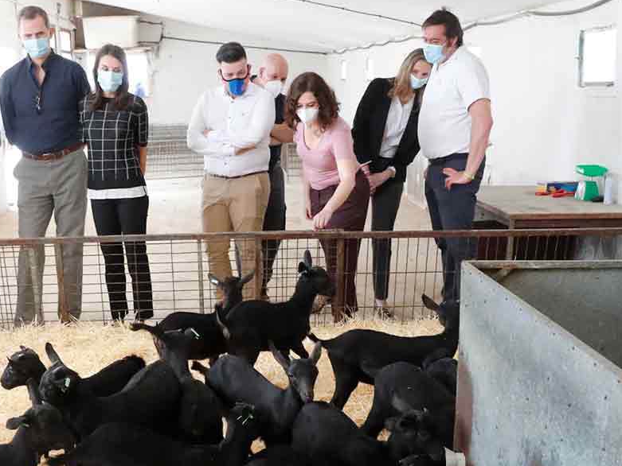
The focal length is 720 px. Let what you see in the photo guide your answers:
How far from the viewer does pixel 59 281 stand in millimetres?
3842

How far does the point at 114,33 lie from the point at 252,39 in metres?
3.71

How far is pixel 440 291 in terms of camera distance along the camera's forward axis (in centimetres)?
517

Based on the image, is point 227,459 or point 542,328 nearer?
point 542,328

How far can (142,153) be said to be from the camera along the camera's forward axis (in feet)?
13.7

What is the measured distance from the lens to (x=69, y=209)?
13.7ft

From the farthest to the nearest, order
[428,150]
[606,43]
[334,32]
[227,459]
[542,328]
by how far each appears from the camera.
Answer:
[334,32] > [606,43] > [428,150] > [227,459] > [542,328]

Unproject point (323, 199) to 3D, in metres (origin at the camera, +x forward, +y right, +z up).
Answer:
(4.23, 0.07, 0.19)

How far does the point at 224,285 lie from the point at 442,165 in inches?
53.6

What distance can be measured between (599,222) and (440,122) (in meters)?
1.47

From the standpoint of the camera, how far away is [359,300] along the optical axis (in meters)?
5.19

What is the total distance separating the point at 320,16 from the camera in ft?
32.4

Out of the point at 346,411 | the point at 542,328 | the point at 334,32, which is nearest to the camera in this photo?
the point at 542,328

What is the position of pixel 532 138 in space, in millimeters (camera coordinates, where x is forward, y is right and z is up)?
(6184, 1878, 799)

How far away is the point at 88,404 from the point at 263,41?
16.7 meters

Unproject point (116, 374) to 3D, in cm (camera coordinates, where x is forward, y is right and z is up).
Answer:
(286, -78, -56)

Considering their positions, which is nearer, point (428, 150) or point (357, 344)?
point (357, 344)

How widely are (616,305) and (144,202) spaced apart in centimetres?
284

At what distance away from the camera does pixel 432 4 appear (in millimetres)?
6545

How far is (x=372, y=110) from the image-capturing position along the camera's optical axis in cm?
435

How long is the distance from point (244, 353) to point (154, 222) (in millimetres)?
5260

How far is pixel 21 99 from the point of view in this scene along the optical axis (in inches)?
160

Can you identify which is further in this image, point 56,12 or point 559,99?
point 56,12
